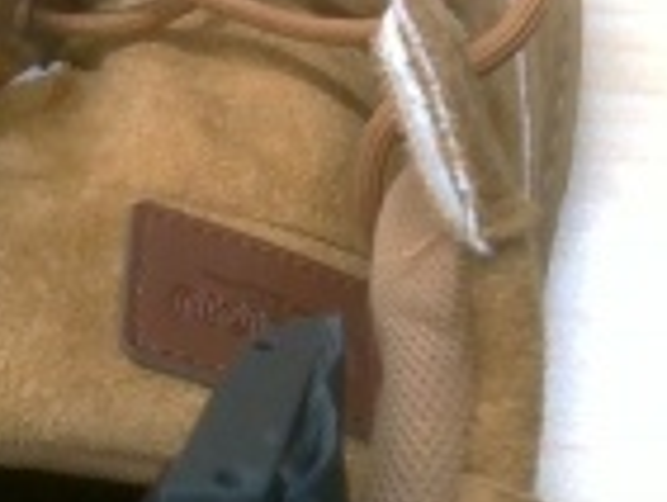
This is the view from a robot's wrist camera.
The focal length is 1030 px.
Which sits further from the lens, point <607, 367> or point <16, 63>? point <607, 367>
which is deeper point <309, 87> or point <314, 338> point <309, 87>
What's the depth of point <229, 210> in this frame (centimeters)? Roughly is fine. ~16 cm
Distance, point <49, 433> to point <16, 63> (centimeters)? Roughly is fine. ~7 cm
